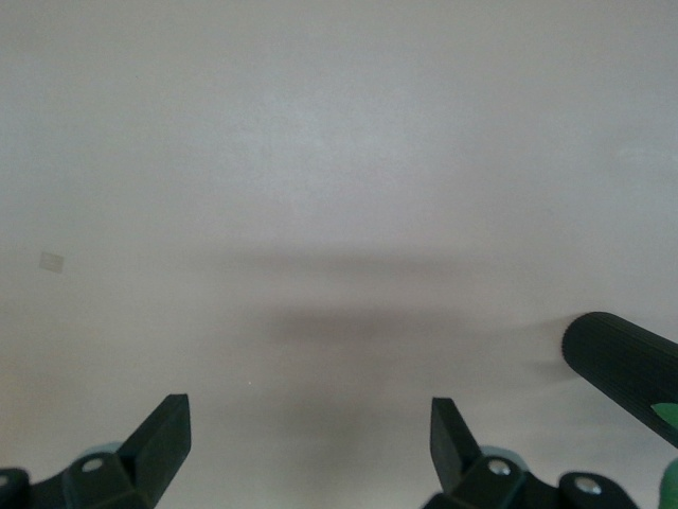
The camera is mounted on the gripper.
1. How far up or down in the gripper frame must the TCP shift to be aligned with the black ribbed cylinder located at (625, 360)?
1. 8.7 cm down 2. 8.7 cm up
1
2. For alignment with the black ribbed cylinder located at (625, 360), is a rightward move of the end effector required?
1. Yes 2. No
1
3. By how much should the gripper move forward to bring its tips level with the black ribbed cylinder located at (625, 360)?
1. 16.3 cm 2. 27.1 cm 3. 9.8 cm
2
